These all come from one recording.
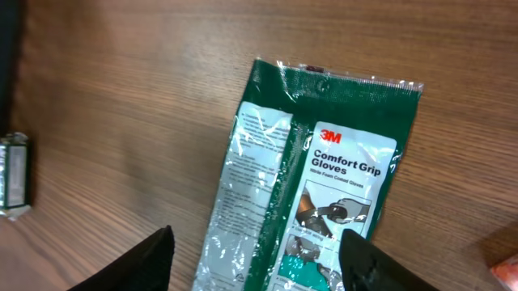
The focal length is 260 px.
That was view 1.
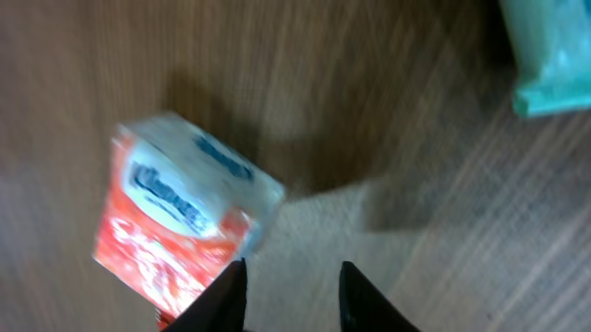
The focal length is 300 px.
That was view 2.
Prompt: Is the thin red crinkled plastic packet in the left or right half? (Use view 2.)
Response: left

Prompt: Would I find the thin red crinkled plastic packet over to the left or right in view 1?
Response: right

